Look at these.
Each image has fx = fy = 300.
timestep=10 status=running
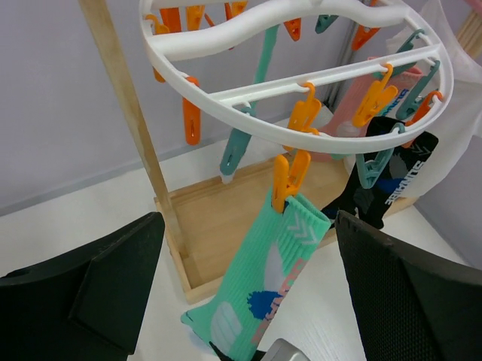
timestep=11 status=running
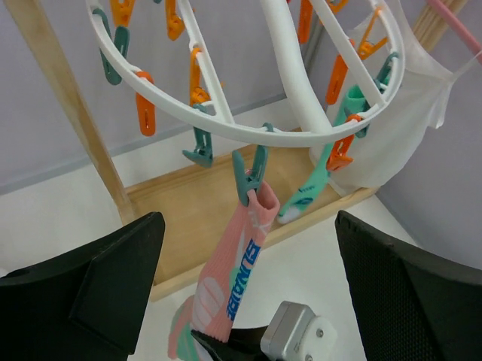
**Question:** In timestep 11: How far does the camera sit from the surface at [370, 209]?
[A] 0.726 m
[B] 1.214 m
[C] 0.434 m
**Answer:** [A] 0.726 m

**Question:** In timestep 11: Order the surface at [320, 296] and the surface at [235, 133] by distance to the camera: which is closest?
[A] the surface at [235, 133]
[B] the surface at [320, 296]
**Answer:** [A] the surface at [235, 133]

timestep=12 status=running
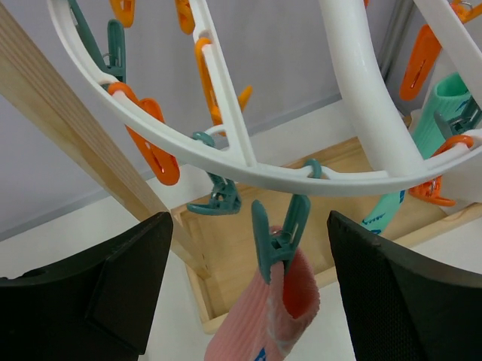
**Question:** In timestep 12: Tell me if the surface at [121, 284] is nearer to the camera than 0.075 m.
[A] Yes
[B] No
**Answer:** [B] No

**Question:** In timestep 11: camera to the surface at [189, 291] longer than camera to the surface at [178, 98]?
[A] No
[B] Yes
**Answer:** [A] No

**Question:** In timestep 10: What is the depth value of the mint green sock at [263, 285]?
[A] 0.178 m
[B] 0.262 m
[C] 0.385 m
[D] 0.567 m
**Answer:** [B] 0.262 m

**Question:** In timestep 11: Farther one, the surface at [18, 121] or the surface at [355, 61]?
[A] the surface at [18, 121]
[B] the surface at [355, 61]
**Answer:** [A] the surface at [18, 121]

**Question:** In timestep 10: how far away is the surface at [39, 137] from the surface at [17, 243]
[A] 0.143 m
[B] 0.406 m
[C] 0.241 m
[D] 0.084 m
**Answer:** [C] 0.241 m

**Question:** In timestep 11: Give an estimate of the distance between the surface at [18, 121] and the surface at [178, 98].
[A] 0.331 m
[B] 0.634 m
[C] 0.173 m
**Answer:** [A] 0.331 m

